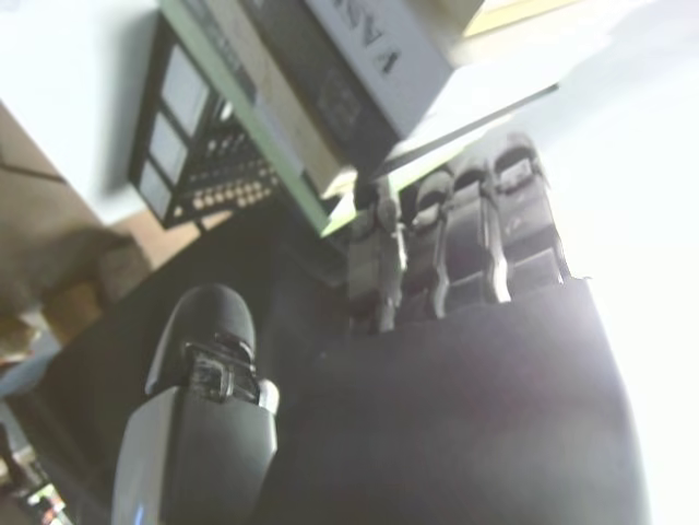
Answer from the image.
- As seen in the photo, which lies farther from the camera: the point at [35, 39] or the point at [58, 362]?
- It would be the point at [58, 362].
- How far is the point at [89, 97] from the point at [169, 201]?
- Close to 12.8 cm.
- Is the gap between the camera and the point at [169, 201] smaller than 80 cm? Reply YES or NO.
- YES
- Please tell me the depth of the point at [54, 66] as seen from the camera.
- About 28.2 cm.
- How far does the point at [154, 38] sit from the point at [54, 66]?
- About 8.5 cm, straight-line.
